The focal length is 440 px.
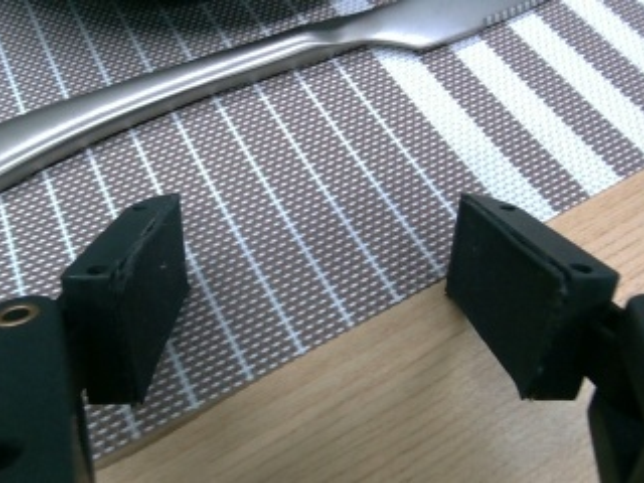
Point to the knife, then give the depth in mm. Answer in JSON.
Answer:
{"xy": [168, 97], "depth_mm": 119}

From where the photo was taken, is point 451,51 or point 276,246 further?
point 451,51

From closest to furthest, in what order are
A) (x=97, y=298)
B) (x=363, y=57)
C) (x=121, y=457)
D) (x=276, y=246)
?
(x=97, y=298)
(x=121, y=457)
(x=276, y=246)
(x=363, y=57)

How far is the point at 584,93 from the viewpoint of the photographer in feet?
0.439

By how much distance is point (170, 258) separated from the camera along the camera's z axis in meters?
0.084

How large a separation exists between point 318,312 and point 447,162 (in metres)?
0.055

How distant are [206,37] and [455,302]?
0.109m

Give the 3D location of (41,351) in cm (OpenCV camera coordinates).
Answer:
(-3.6, 1.4, 5.3)

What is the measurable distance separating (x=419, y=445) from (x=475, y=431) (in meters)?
0.013

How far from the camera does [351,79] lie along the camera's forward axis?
0.131 meters

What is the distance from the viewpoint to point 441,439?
0.093 meters

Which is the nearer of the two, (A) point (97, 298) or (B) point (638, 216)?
(A) point (97, 298)

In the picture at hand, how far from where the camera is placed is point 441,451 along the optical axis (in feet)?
0.302

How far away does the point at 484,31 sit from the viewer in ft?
0.467

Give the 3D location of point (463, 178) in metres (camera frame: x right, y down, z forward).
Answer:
(0.038, -0.017, 0.119)

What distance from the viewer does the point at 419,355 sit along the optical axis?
100 mm

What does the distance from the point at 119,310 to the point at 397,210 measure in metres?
0.073

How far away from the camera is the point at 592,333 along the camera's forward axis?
0.221 feet
